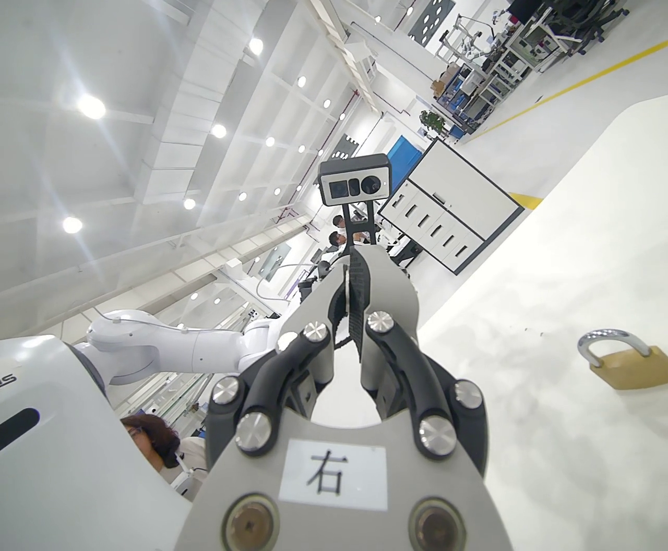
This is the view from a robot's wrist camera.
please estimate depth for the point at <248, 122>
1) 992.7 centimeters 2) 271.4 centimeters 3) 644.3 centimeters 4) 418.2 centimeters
4
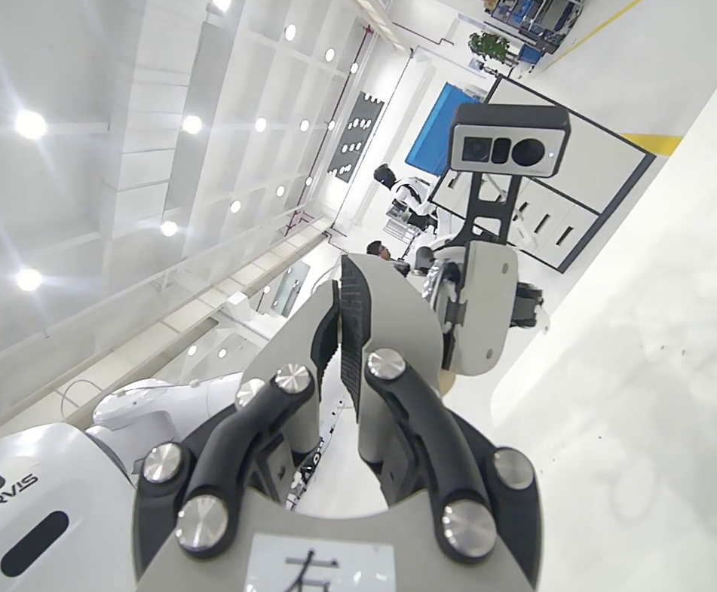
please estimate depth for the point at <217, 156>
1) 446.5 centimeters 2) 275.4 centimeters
1
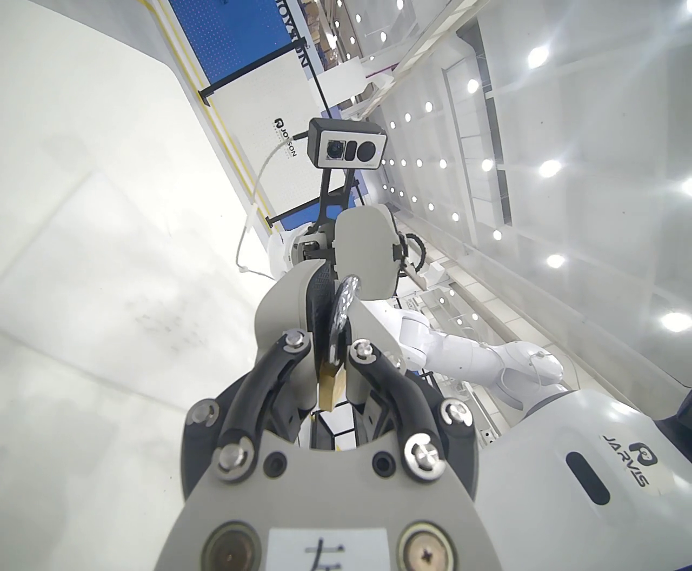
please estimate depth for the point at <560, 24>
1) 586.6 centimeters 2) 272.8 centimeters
2
